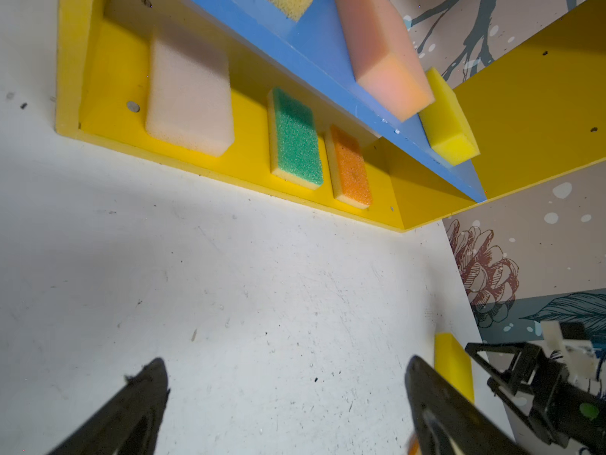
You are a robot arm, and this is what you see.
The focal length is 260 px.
**Can you tell me whether the green sponge seen at [292, 135] or the white sponge seen at [189, 119] is closer to the gripper's fingertips?
a. the white sponge
b. the green sponge**
a. the white sponge

**Is the yellow sponge seen at [449, 135] over to the right of my hand?
a. Yes
b. No**
a. Yes

**If the orange sponge seen at [351, 187] stays put, which way does the yellow sponge seen at [449, 135] go to reach it, right or left?
a. left
b. right**
a. left

**Select farther or closer: relative to the camera, which way must the orange sponge seen at [351, 187] move to reach the white sponge seen at [189, 119]?
a. farther
b. closer**
b. closer

